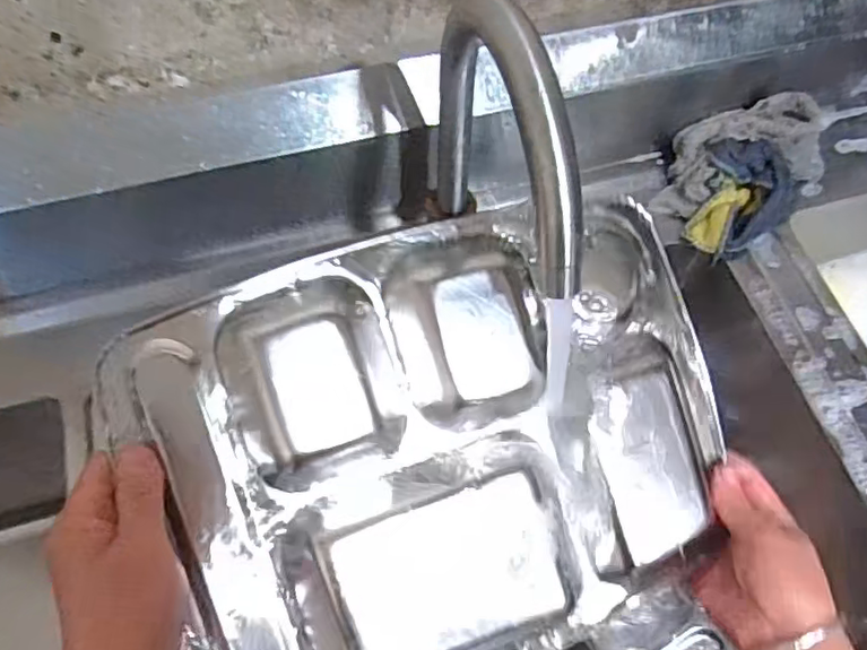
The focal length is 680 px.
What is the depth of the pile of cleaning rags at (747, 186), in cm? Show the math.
Edges: (661, 222), (823, 113)
True span ≈ 17.7 cm
Apparent span = √((823 − 661)² + (222 − 113)²) = 195 px
Distance = focal length × true span ÷ apparent span = 680 × 17.7 ÷ 195 = 61.7 cm
